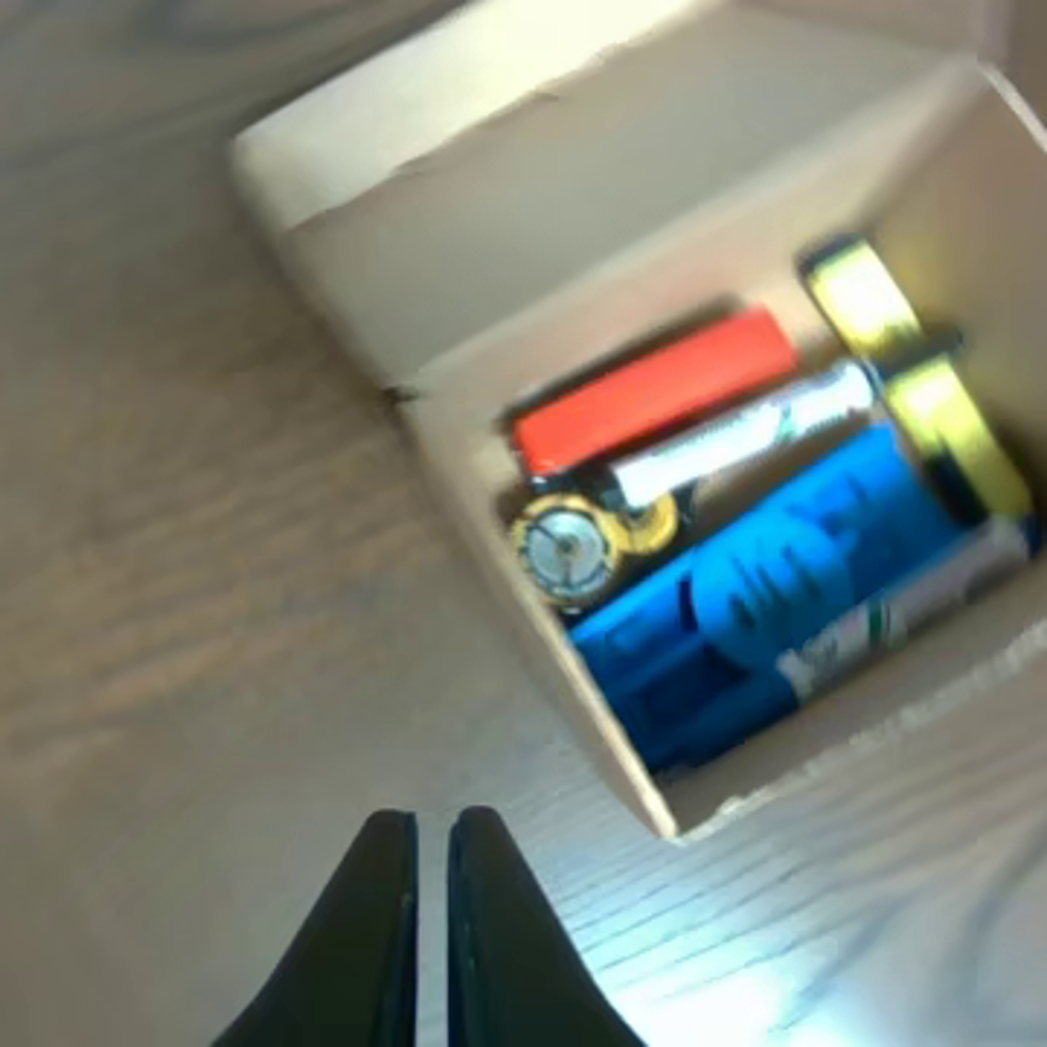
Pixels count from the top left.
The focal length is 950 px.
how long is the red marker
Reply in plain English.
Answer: About 4.0 inches, I think.
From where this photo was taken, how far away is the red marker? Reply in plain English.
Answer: It's about 12.7 inches away.
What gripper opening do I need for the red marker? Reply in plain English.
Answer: I'd say 1.0 inches.
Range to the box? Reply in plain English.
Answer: It's about 12.0 inches away.
